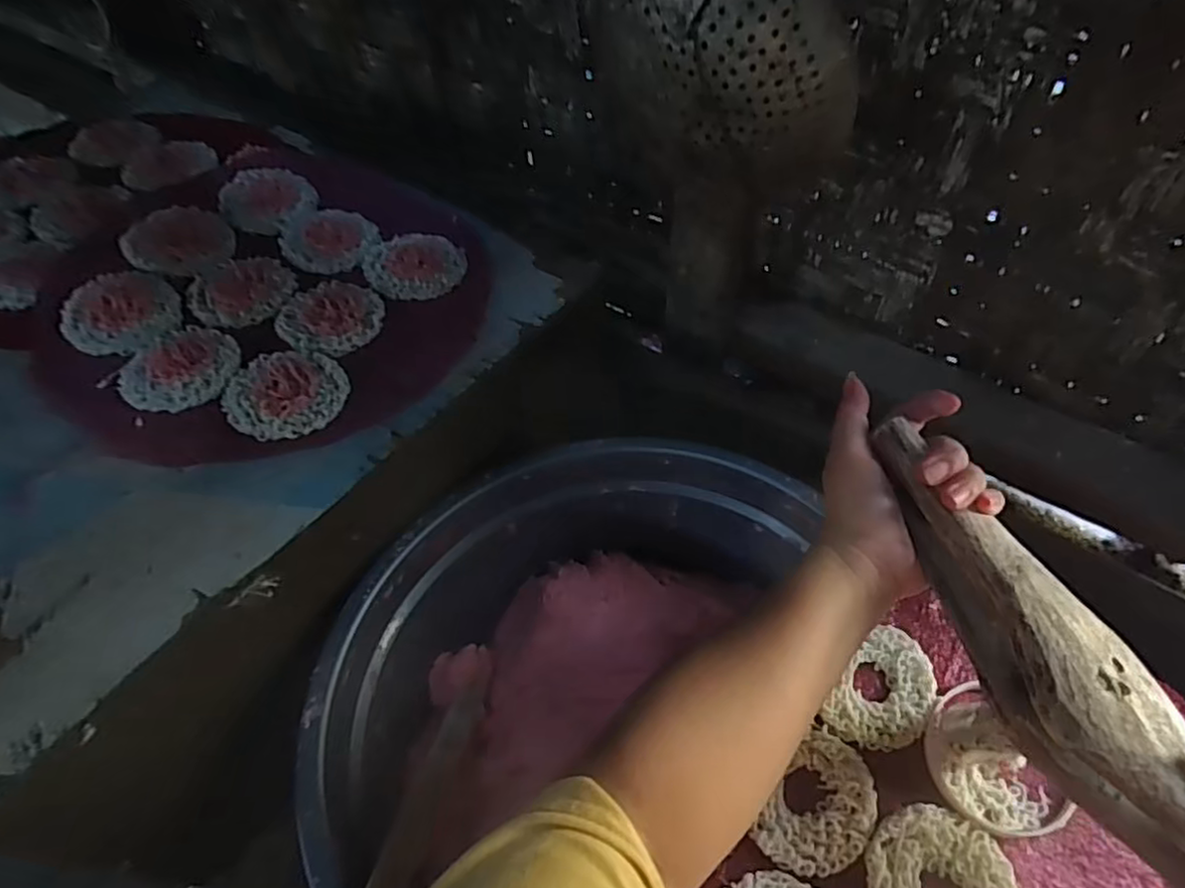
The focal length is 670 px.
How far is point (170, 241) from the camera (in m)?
0.544
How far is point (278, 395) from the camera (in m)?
0.466
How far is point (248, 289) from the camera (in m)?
0.523
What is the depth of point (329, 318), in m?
0.513
